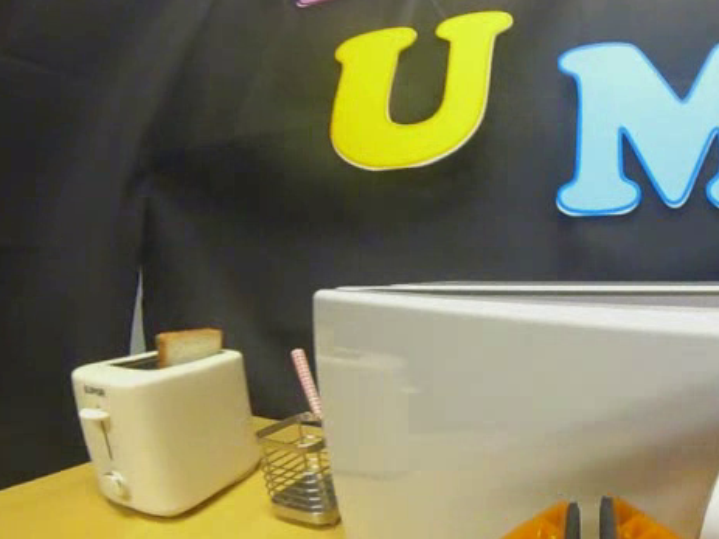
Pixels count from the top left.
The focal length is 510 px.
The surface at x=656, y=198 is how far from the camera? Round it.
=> Approximately 56 cm
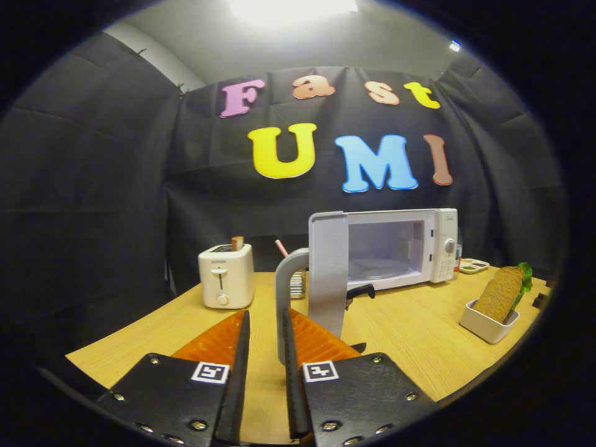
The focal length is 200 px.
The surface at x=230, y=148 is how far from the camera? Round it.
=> Approximately 86 cm
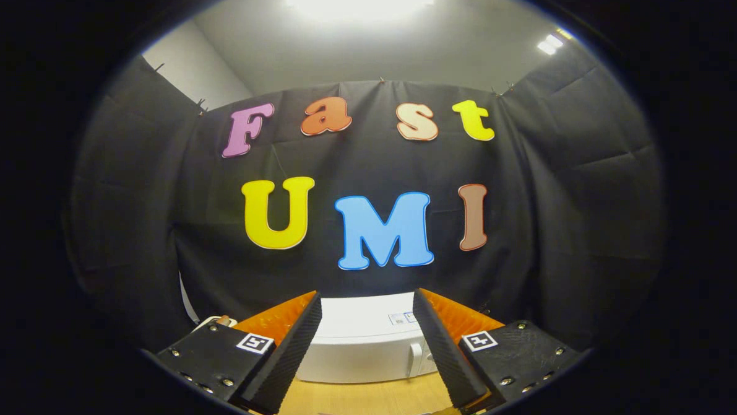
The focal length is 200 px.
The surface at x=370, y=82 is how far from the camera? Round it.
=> Approximately 84 cm
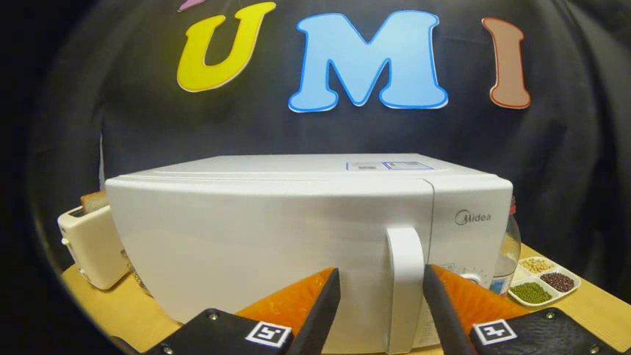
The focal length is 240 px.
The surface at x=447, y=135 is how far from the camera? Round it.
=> Approximately 45 cm
